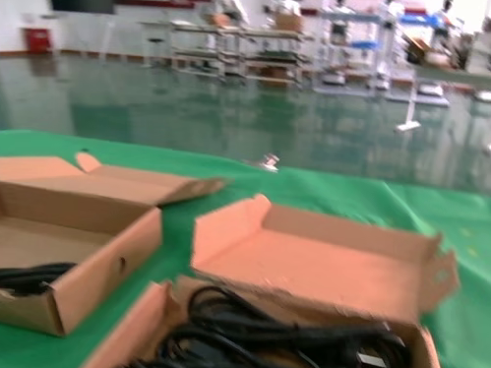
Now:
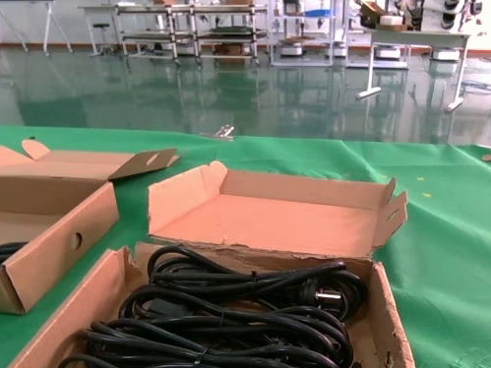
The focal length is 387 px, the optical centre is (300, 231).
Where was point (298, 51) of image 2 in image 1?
[340, 80]
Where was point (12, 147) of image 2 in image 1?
[66, 158]
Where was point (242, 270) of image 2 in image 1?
[283, 318]
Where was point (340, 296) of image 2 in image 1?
[383, 361]
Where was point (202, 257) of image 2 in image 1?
[243, 299]
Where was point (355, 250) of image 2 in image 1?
[399, 309]
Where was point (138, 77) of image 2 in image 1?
[184, 91]
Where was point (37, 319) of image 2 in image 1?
[75, 345]
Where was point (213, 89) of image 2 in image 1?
[253, 108]
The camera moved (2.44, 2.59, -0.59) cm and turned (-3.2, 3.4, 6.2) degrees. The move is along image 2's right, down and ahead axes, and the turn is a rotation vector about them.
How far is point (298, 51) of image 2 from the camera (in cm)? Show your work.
In image 1: (340, 80)
Lens distortion: small
Corrected for the turn = (340, 80) rotated by (3.2, -3.4, -6.2) degrees = (300, 53)
Disparity in x = 300 - 298 = 2 px, too small to triangulate
Depth by eye ≈ 480.4 cm
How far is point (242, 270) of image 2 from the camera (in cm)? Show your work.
In image 1: (283, 318)
Lens distortion: small
Corrected for the turn = (283, 318) rotated by (3.2, -3.4, -6.2) degrees = (269, 298)
Disparity in y = 298 - 270 = 28 px
Pixels from centre = 298 - 231 = 67 px
Depth = (focal length · move down - pixels from centre · move ahead) / disparity = (387 · 2.59 - 67 · (-0.59)) / 28 = (1002.33 - (-39.53)) / 28 = 1041.86 / 28 = 37.2 cm
